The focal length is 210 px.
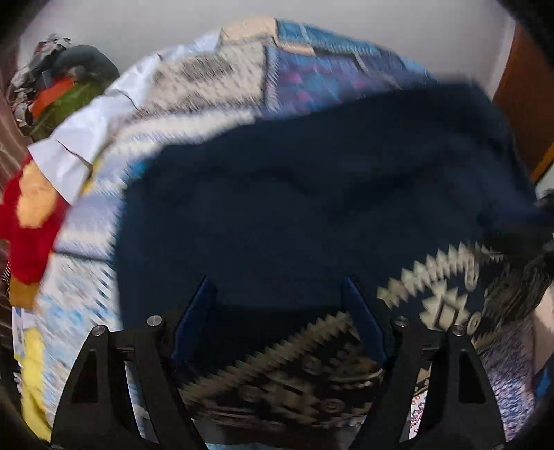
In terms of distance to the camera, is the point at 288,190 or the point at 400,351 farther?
the point at 288,190

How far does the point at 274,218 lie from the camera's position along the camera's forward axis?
0.148 m

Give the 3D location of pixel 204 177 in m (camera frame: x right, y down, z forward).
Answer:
(-0.062, -0.038, 0.169)

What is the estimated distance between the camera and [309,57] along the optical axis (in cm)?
34.4

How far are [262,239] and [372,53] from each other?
533 mm

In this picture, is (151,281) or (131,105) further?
(131,105)

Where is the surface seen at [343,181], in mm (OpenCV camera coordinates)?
(49, -30, 149)

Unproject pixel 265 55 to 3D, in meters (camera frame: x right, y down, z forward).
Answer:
(-0.023, -0.321, 0.317)

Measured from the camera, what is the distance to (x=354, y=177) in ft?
0.485

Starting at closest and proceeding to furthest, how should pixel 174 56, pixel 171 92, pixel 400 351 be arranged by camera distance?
pixel 400 351 < pixel 171 92 < pixel 174 56

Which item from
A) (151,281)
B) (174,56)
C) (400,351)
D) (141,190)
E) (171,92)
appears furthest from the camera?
(174,56)

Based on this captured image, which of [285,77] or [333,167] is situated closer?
[333,167]

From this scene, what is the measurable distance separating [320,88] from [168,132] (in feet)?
0.788

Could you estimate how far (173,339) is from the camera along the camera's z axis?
6.6 centimetres

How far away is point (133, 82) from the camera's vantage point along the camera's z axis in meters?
0.327

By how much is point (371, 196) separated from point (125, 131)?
344 millimetres

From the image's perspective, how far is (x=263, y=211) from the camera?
0.496ft

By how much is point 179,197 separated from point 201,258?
2.33 inches

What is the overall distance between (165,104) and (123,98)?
0.180 metres

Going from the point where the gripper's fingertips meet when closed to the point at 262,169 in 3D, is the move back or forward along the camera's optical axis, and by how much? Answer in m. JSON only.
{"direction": "forward", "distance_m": 0.035}

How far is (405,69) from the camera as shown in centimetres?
32.1

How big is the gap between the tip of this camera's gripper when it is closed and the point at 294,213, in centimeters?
4.7

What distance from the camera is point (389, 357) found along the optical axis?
0.185 feet

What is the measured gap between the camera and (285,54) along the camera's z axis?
0.329 meters

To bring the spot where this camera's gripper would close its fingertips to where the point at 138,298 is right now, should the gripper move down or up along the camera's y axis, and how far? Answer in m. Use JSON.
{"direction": "down", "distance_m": 0.024}

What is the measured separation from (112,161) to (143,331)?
254 mm

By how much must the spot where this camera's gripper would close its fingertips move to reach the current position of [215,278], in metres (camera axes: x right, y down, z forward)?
(-0.041, 0.003, 0.004)
